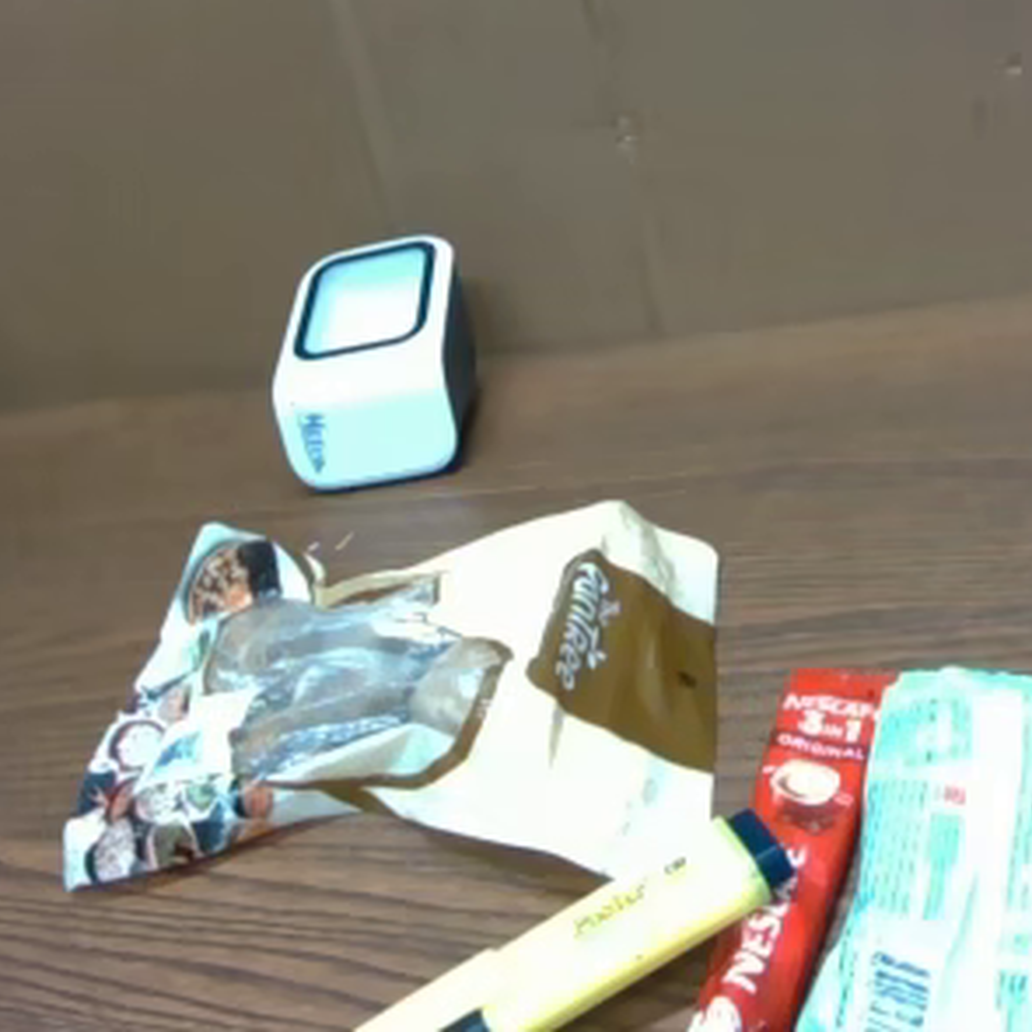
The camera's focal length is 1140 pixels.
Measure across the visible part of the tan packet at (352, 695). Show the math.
Real size ≈ 20.7 cm
Endpoints: (130, 701), (714, 686)
Apparent size = √((714 - 130)² + (701 - 686)²) = 584 px
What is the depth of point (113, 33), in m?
0.680
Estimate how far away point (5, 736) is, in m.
0.455
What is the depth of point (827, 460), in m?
0.489
